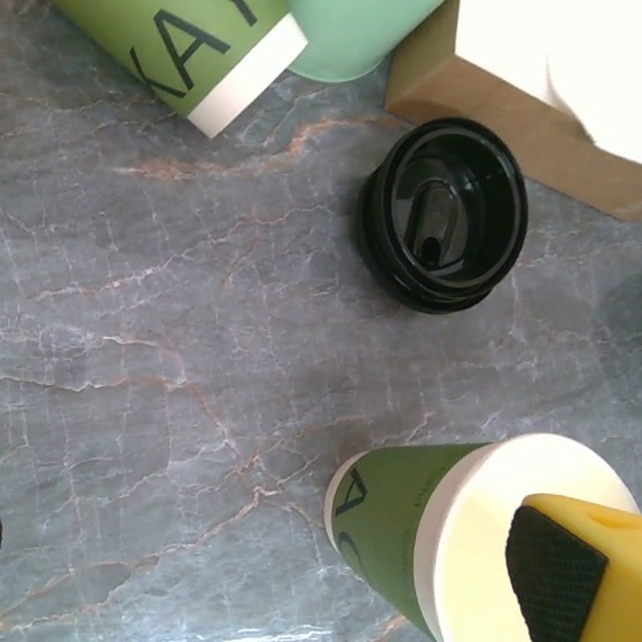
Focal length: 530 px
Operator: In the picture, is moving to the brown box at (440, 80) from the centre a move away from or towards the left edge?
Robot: away from
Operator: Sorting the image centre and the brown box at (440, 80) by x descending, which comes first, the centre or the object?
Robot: the object
